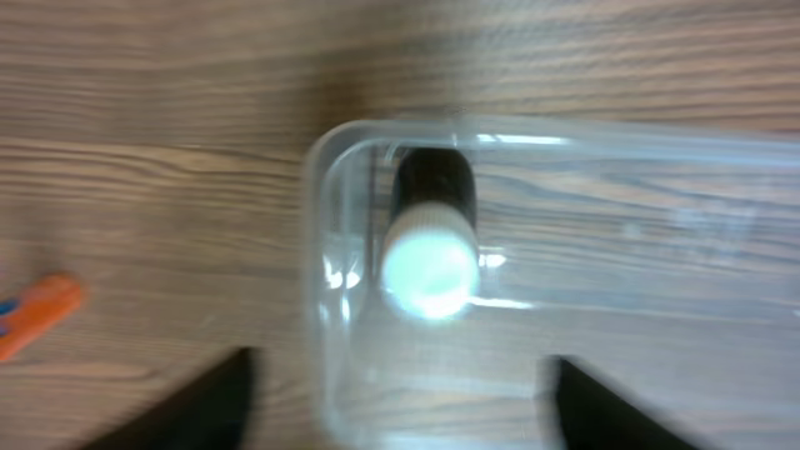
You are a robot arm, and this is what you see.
Compared to 1cm, is the white cap located at x=429, y=261 wider?
(A) No
(B) Yes
Answer: (B)
From where this photo was taken, how far away is the white cap located at x=429, y=261?
(A) 11.3cm
(B) 17.9cm
(C) 7.1cm
Answer: (A)
